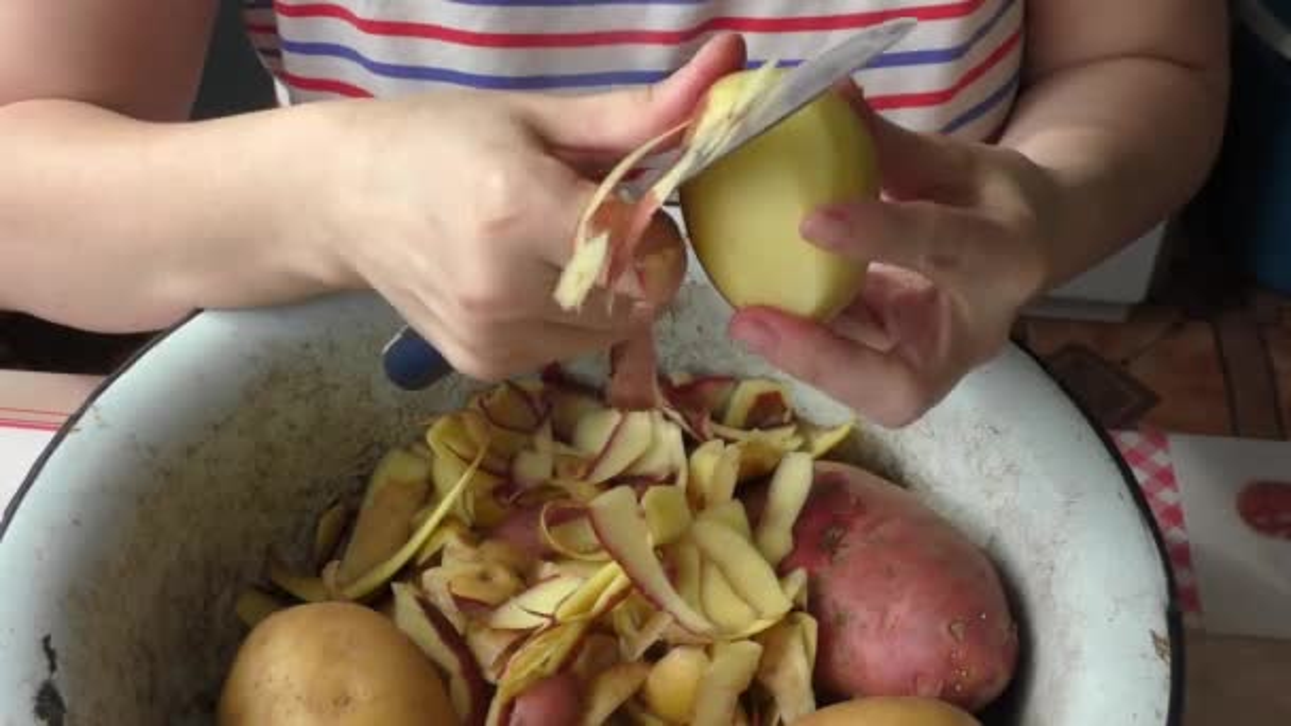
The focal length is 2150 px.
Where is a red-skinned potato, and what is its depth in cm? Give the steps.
Pixel: (899, 595)
Opposite edges: (812, 489), (988, 701)
Size in the image = √((988 − 812)² + (701 − 489)²) = 276 px
Real size ≈ 9.5 cm
Depth = focal length × real size / size in the image = 2150 × 9.5 / 276 = 74.0 cm
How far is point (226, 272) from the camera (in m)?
0.752
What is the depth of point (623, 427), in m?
0.796
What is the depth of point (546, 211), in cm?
61.4
